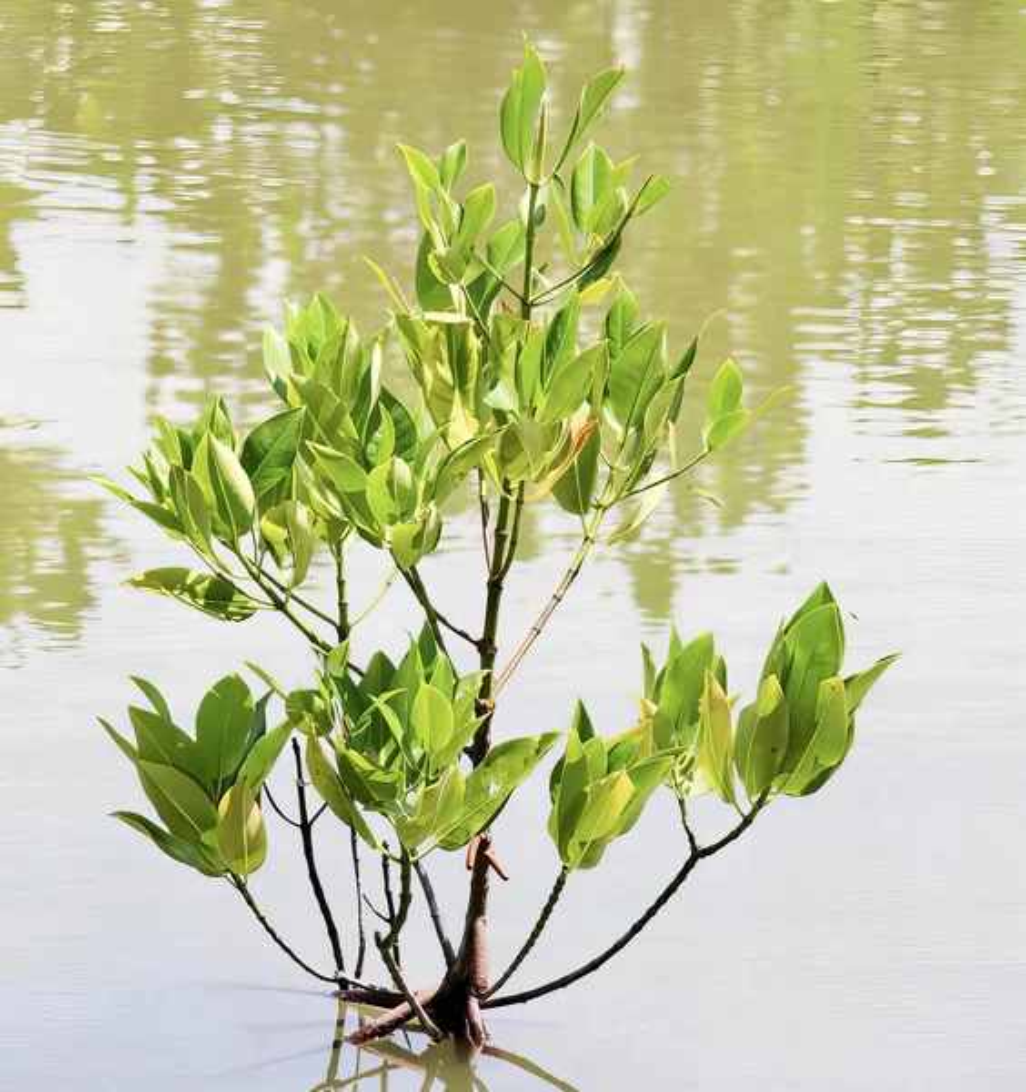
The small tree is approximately 0.55 m in width.
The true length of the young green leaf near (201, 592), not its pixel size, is 0.09 m.
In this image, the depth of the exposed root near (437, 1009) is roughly 2.32 m.
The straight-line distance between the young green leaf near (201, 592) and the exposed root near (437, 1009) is 0.37 m.
